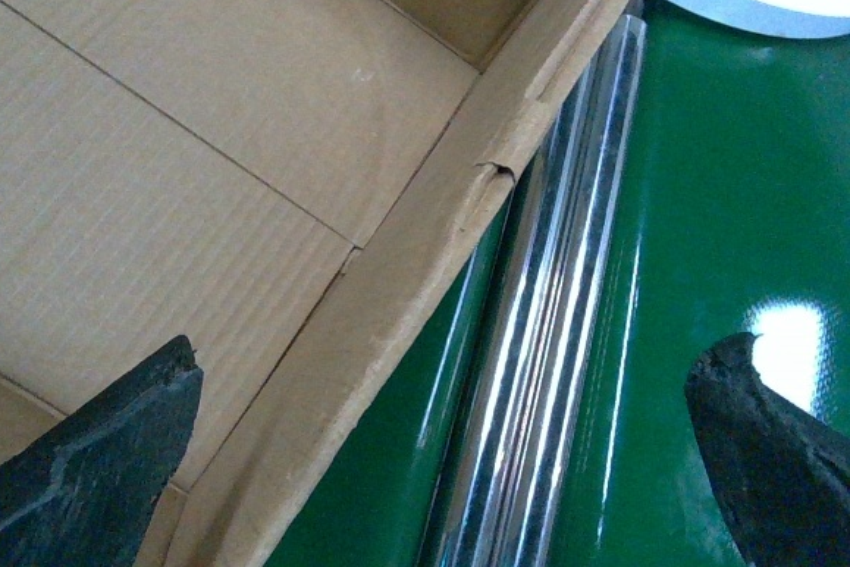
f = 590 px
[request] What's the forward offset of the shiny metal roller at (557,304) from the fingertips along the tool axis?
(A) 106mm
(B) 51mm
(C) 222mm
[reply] (C) 222mm
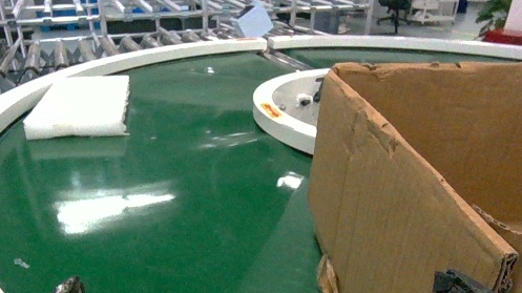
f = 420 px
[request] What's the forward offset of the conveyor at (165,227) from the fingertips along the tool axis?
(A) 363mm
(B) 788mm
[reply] (A) 363mm
